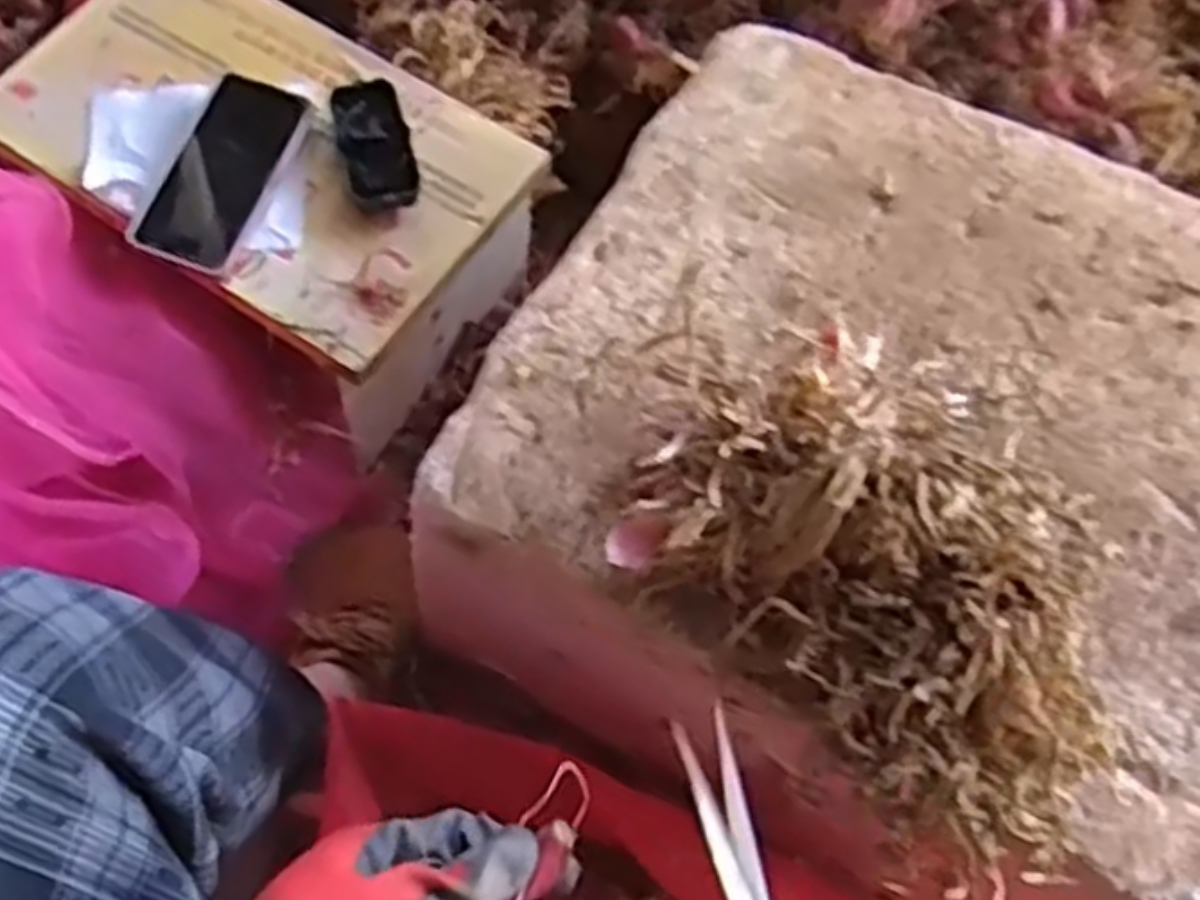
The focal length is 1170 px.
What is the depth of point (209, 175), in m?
0.835
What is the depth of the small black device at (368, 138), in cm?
82.4
